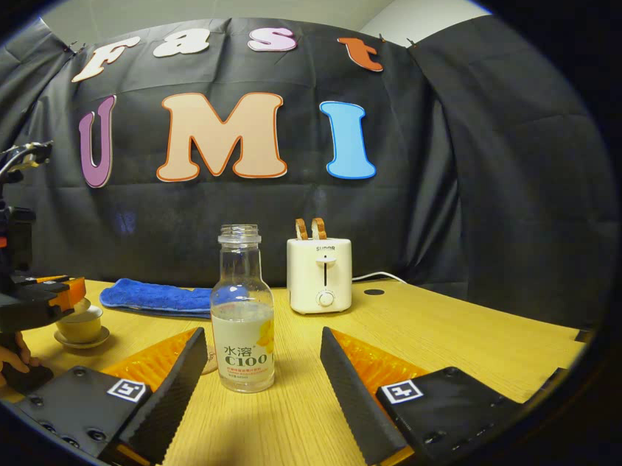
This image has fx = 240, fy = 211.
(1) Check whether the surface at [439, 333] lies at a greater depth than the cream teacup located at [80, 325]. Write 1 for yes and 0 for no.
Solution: 1
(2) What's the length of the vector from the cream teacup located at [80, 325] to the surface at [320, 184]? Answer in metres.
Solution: My estimate is 0.764m.
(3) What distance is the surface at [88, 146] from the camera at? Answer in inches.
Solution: Estimated at 20.6in.
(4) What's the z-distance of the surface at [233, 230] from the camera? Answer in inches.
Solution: It's about 9.1in away.
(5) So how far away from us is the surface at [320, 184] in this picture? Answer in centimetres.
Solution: Depth: 77.0cm.
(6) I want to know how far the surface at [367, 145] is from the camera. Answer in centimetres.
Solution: It's roughly 79.7cm from the lens.
